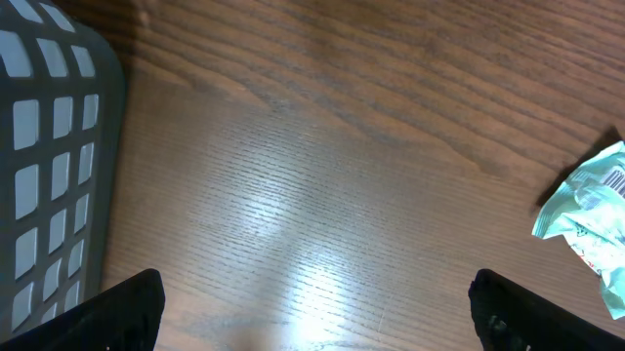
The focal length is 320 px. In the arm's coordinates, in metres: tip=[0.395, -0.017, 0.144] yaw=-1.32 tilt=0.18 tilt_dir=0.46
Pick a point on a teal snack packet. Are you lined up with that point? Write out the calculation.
Teal snack packet: at (582, 213)
Spot straight below the gripper: (322, 165)
Gap right in the picture ≈ 0.199 m
Gap up in the picture ≈ -0.030 m
Picture right, in the arm's axes = (cos(yaw), sin(yaw)) = (cos(-1.32), sin(-1.32)) = (0.248, -0.969)
Picture up, in the arm's axes = (-sin(yaw), cos(yaw)) = (0.969, 0.248)
Move = gap right * picture right + gap up * picture up = 0.199 * (0.248, -0.969) + (-0.030) * (0.969, 0.248) = (0.020, -0.200) m
Target = tip + move = (0.395, -0.017) + (0.020, -0.200) = (0.415, -0.217) m
Distance to move = sqrt(0.020^2 + (-0.200)^2) = 0.201 m
Lined up (within 0.02 m)? 0.201 >= 0.02, so no
